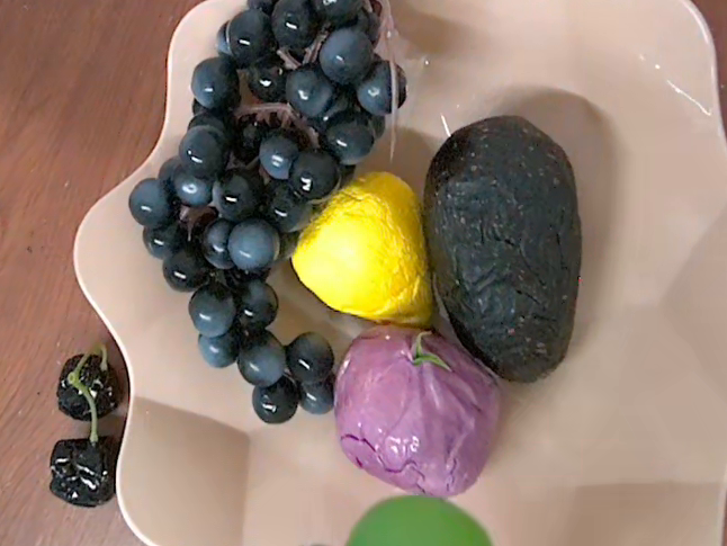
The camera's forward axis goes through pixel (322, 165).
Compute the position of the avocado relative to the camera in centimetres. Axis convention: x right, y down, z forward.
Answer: (7.1, 1.1, 25.9)
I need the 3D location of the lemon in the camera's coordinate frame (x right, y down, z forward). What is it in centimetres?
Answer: (2.7, 3.1, 27.9)
